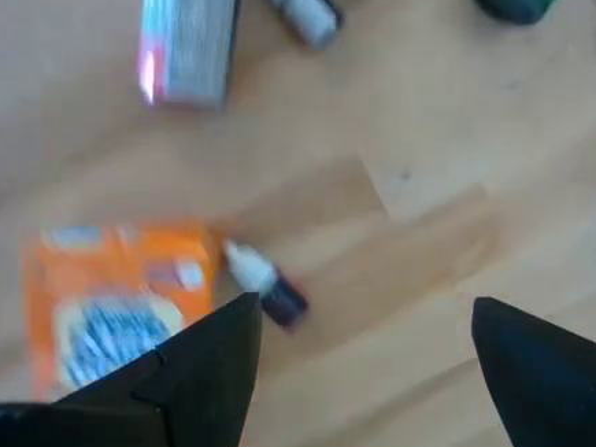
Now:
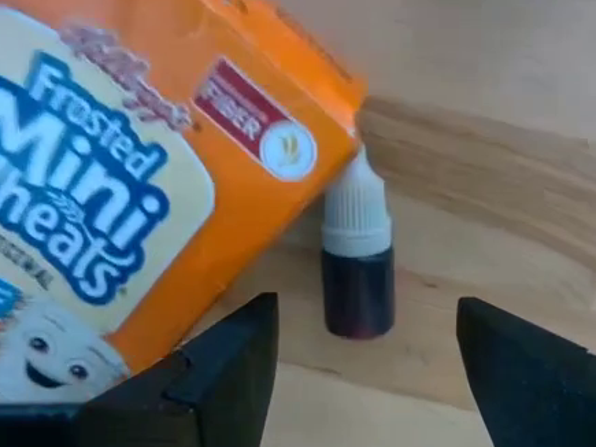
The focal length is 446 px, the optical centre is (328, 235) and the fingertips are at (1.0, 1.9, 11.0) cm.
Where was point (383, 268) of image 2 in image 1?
[280, 286]
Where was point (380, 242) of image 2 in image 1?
[271, 280]
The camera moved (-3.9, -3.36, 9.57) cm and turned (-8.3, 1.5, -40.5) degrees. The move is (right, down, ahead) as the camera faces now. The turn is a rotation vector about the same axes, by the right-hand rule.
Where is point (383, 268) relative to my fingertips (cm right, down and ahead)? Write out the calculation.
Match in image 1: (280, 286)
Lens distortion: small
With the camera's turn undone = (280, 286) rotated by (8.3, -1.5, 40.5) degrees = (269, 179)
Disparity in x = 269 - 383 = -114 px
Pixels from centre = 269 - 328 = -59 px
Depth = (focal length × move right - pixels from centre × move ahead) / disparity = (446 × (-3.9) - (-59) × 9.57) / (-114) = (-1739.4 - (-564.63)) / (-114) = -1174.77 / (-114) = 10.3 cm
Right of the camera = (x - centre x) × depth / focal length = (383 - 328) × 10.3 / 446 = 1.3 cm
Down from the camera = (y - centre y) × depth / focal length = (268 - 235) × 10.3 / 446 = 0.8 cm
From the fingertips = (right, down, depth) - fingertips = (1.3, 0.8, 10.3) - (1.0, 1.9, 11.0) = (0.3, -1.1, -0.7) cm
Between the fingers? maybe
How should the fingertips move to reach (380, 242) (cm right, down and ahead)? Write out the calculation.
Match in image 1: (271, 280)
Lens distortion: small
With the camera's turn undone = (271, 280) rotated by (8.3, -1.5, 40.5) degrees = (266, 168)
Disparity in x = 266 - 380 = -114 px
Pixels from centre = 266 - 328 = -62 px
Depth = (focal length × move right - pixels from centre × move ahead) / disparity = (446 × (-3.9) - (-62) × 9.57) / (-114) = (-1739.4 - (-593.34)) / (-114) = -1146.06 / (-114) = 10.1 cm
Right of the camera = (x - centre x) × depth / focal length = (380 - 328) × 10.1 / 446 = 1.2 cm
Down from the camera = (y - centre y) × depth / focal length = (242 - 235) × 10.1 / 446 = 0.2 cm
From the fingertips = (right, down, depth) - fingertips = (1.2, 0.2, 10.1) - (1.0, 1.9, 11.0) = (0.2, -1.7, -0.9) cm
Between the fingers? no
